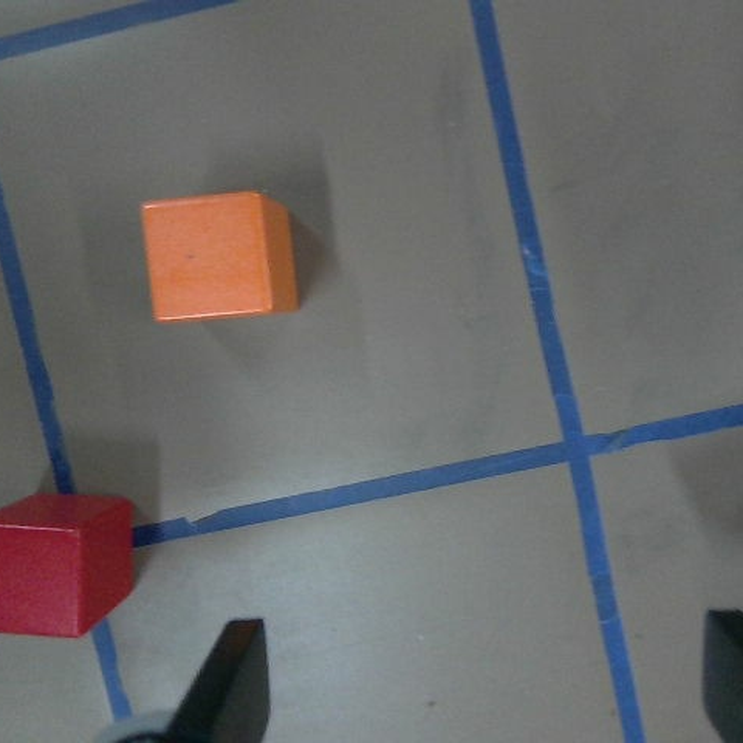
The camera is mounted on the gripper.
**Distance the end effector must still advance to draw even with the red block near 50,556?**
Approx. 14.0cm.

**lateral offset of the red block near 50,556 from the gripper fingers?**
Left: 17.2cm.

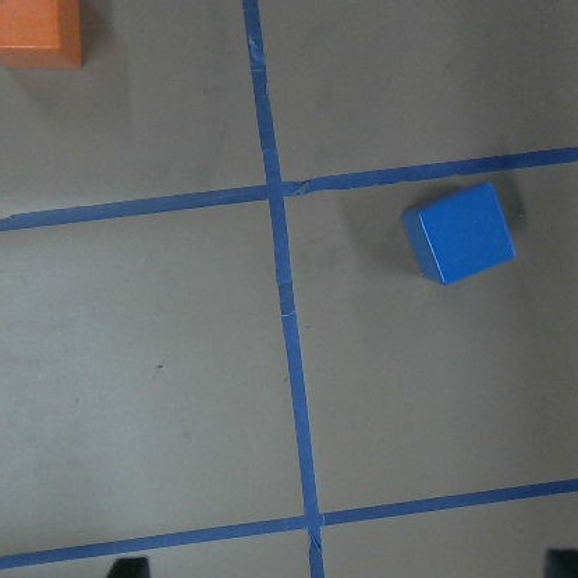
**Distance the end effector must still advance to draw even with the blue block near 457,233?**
Approx. 24.8cm.

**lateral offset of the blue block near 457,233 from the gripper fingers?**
Right: 8.6cm.

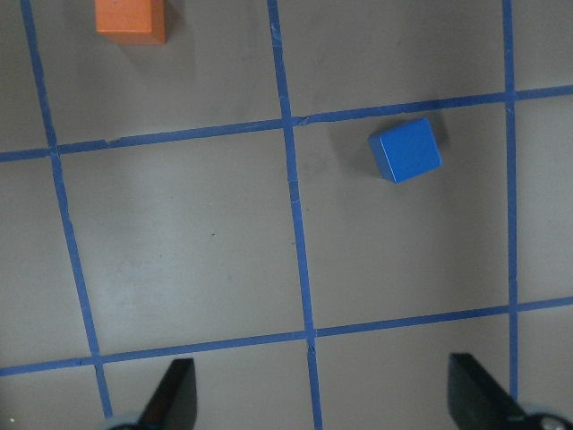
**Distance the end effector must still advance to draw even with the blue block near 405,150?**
Approx. 24.8cm.

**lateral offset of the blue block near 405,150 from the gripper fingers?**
Right: 9.8cm.

